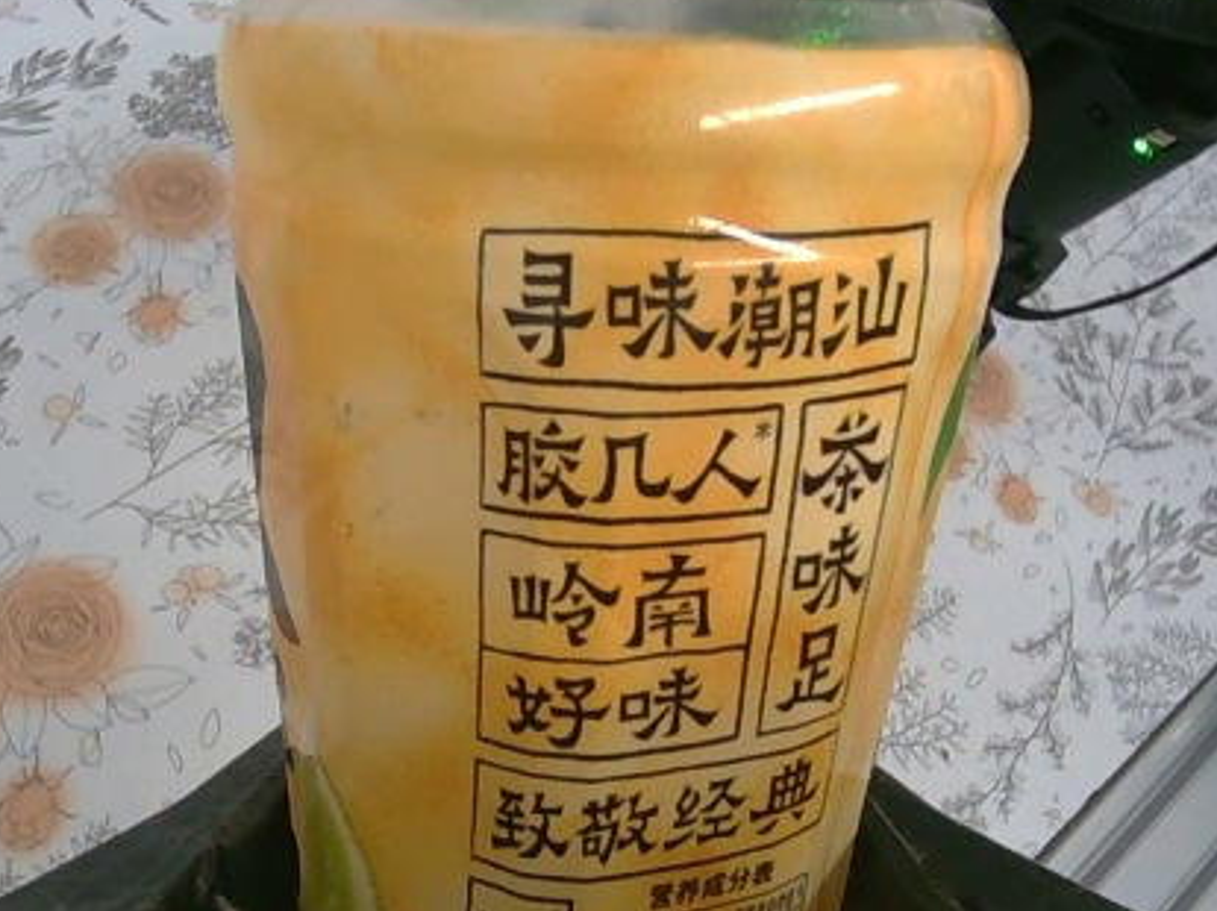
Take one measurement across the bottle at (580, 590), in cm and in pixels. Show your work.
Physical size: about 4.9 cm
Opposite edges: (271, 590), (912, 590)
Apparent size = 912 - 271 = 641 px
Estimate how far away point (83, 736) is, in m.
0.342
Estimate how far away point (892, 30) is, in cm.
6.7
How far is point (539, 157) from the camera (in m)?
0.064
